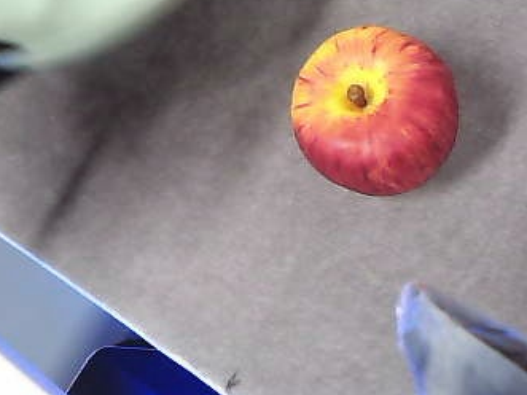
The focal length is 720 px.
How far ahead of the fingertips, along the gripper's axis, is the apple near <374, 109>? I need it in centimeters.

16.8 centimeters

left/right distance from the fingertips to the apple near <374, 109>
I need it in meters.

0.089 meters right

